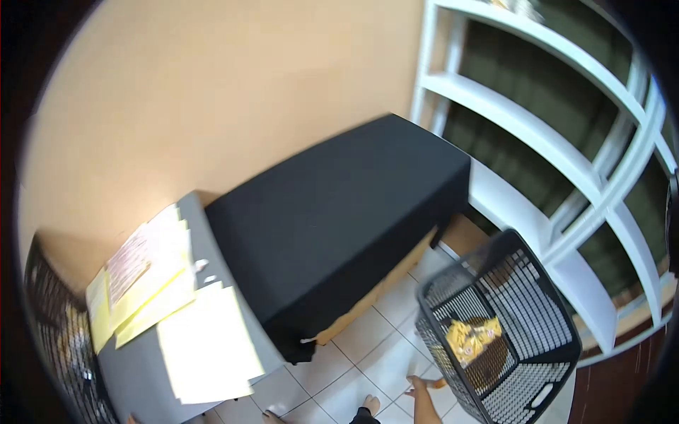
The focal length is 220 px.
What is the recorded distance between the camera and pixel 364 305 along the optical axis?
3.498 feet

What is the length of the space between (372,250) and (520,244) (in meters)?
0.502

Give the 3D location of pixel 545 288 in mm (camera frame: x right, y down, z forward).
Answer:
(633, 214, 475)

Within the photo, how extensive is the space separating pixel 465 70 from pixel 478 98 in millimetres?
214

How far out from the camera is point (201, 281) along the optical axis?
334 millimetres

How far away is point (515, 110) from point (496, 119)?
0.195 metres

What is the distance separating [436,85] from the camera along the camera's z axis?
0.793 meters

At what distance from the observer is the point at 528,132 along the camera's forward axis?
596 mm

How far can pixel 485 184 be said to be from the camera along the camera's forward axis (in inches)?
34.48

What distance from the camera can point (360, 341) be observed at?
108.1cm

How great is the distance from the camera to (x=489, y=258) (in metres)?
0.686

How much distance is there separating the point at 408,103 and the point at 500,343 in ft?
3.523

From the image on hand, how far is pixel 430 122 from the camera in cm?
115.3

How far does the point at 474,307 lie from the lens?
2.389ft

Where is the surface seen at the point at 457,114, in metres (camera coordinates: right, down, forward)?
(0.581, -0.598, 0.986)

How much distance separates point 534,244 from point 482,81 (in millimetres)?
827

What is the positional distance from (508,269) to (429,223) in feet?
1.167

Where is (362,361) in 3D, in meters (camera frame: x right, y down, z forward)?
(0.057, 0.748, 1.003)
